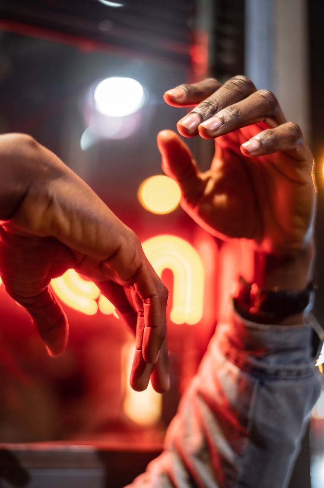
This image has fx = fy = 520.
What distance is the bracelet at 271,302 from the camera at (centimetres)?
42.2 cm.
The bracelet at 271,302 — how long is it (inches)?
That's around 2.6 in.
